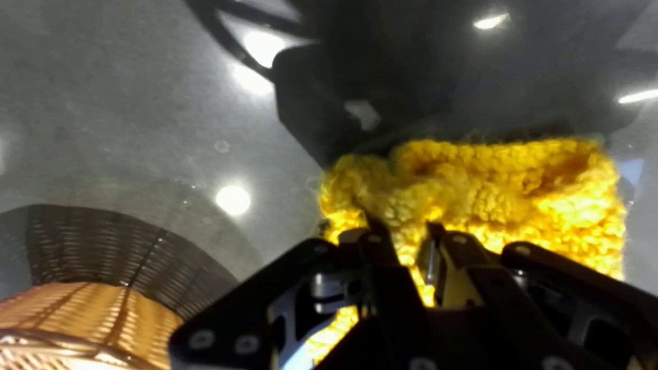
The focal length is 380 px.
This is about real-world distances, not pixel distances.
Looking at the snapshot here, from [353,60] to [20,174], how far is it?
14.9cm

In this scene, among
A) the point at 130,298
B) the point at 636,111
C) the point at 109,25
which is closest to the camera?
the point at 109,25

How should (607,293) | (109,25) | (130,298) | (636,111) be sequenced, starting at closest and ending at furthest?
(607,293), (109,25), (636,111), (130,298)

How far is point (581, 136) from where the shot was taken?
156mm

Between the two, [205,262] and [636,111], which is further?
[205,262]

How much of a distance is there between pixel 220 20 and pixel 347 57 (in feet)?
0.146

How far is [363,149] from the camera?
0.518 ft

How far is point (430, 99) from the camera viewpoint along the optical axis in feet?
0.473

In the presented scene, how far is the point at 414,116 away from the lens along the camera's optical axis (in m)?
0.149

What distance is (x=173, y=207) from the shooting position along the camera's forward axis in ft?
0.574

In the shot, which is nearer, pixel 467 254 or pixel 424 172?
pixel 467 254

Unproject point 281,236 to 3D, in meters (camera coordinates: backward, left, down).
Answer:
(-0.188, 0.024, 0.025)

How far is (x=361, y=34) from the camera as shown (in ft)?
0.423

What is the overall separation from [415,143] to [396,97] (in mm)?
22

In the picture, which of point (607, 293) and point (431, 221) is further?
point (431, 221)

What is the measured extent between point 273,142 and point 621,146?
146 millimetres

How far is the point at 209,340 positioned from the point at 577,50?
0.149m

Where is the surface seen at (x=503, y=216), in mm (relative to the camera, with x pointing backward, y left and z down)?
(-151, -69, 12)

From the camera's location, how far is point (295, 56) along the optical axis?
0.437ft

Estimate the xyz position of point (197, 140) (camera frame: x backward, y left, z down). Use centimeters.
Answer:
(-15.3, 5.4, -1.8)

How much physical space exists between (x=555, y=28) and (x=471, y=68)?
0.029 m

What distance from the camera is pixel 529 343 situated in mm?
75

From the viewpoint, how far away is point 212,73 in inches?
5.37
